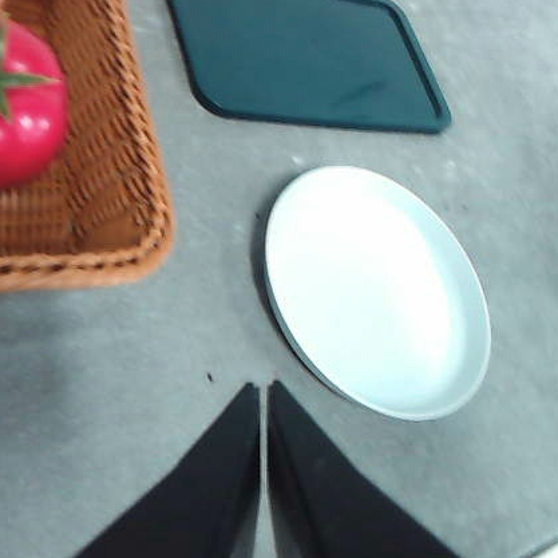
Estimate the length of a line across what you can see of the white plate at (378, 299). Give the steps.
Real size ≈ 18.6 cm
Edge pixels: (280, 198), (474, 392)
Size in the image = √((474 − 280)² + (392 − 198)²) = 274 px
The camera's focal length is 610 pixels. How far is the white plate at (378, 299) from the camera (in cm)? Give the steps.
Depth = focal length × real size / size in the image = 610 × 18.6 / 274 = 41.4 cm
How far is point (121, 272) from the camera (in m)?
0.275
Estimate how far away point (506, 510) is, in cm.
40.1
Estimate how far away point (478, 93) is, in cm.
64.0
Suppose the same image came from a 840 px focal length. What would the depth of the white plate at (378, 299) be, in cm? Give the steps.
Depth = focal length × real size / size in the image = 840 × 18.6 / 274 = 57.0 cm
